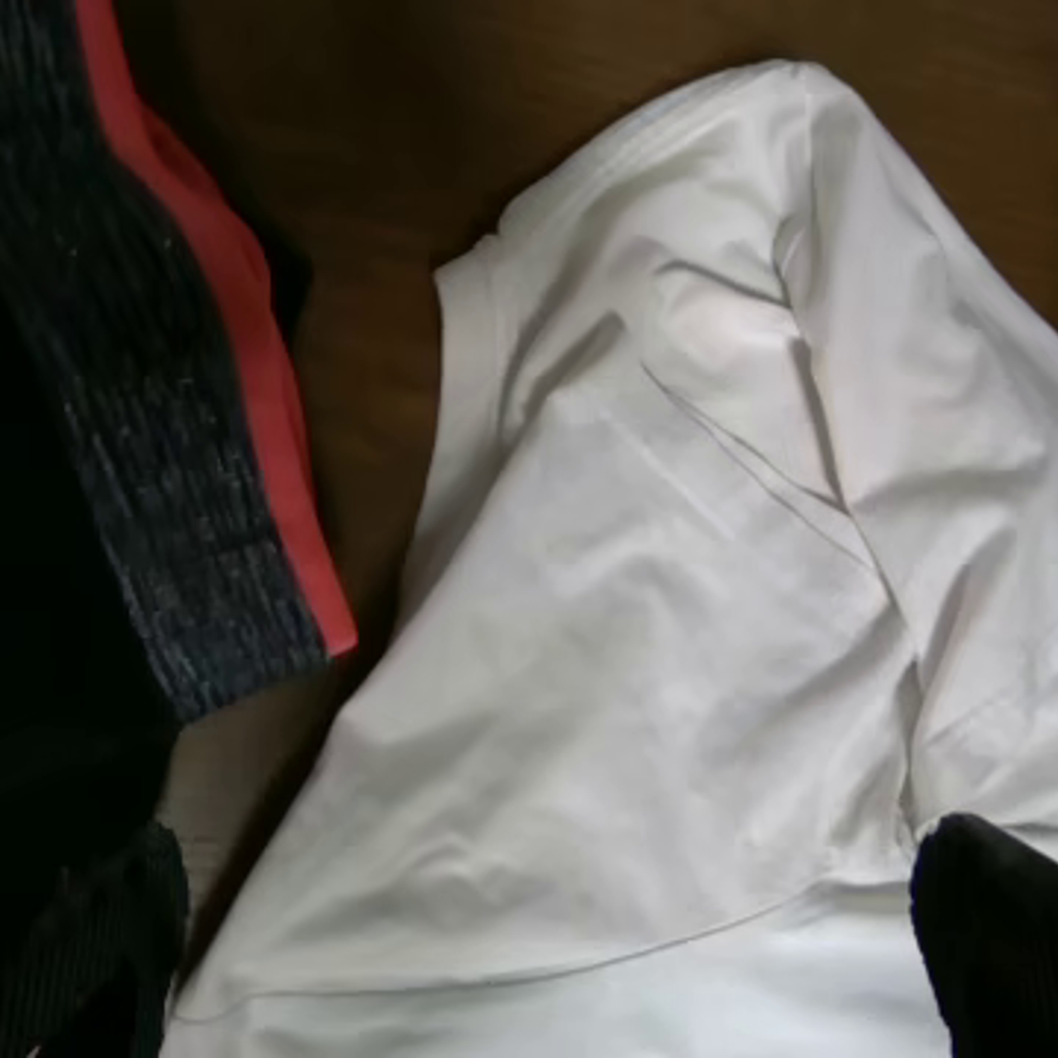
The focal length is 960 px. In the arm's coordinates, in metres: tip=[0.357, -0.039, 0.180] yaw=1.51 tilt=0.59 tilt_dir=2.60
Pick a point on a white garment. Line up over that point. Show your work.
White garment: at (777, 636)
Going straight down, the gripper lands at: (363, 688)
Error right in the picture: about 0.136 m
Error up in the picture: about 0.012 m
Picture right, in the arm's axes = (cos(yaw), sin(yaw)) = (cos(1.51), sin(1.51)) = (0.061, 0.998)
Picture up, in the arm's axes = (-sin(yaw), cos(yaw)) = (-0.998, 0.061)
Move = error right * picture right + error up * picture up = 0.136 * (0.061, 0.998) + 0.012 * (-0.998, 0.061) = (-0.004, 0.136) m
Target = tip + move = (0.357, -0.039) + (-0.004, 0.136) = (0.353, 0.097) m
Distance to move = sqrt((-0.004)^2 + 0.136^2) = 0.136 m
Lined up before moving (within 0.02 m)? 0.136 >= 0.02, so no
